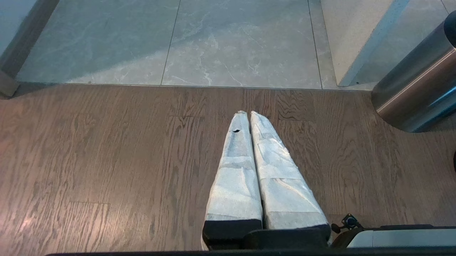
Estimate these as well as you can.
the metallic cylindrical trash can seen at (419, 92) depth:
66 centimetres
